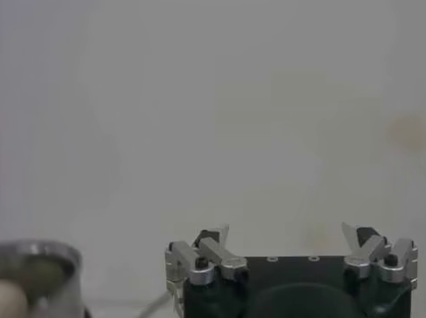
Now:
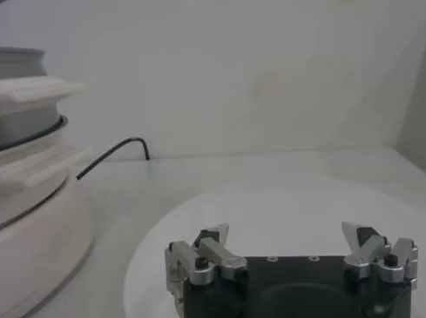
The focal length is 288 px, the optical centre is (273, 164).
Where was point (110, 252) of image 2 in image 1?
out of view
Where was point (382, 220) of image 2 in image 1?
out of view
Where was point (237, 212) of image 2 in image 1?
out of view
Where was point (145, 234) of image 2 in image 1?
out of view
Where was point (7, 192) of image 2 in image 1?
out of view
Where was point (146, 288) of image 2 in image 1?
out of view
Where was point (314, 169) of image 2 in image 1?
out of view
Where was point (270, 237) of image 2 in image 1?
out of view
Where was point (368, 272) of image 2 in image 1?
on the gripper
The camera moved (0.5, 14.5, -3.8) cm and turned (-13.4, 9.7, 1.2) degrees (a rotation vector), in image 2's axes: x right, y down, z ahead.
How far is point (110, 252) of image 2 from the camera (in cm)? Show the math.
In image 1: out of view, so can't triangulate
Depth by eye ≈ 33.5 cm
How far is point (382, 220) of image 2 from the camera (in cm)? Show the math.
In image 1: out of view, so can't triangulate
Depth by eye ≈ 35.4 cm
